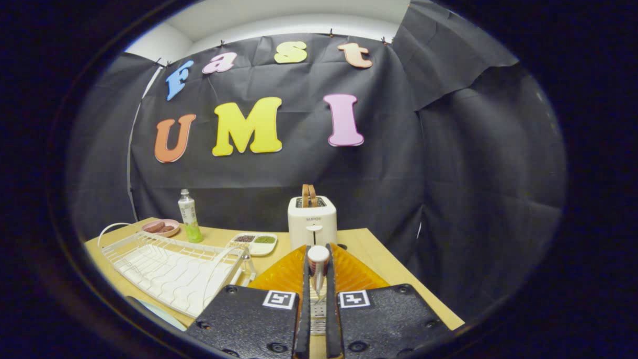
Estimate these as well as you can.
What depth would a depth sensor at the camera report for the green-bottomed bottle? Round it. Answer: 43cm.
Point to a white divided tray, then give the depth in centimeters. Answer: [256, 243], 48cm
Which of the two, the white toaster or the surface at [288, 116], is further from the camera? Answer: The surface at [288, 116].
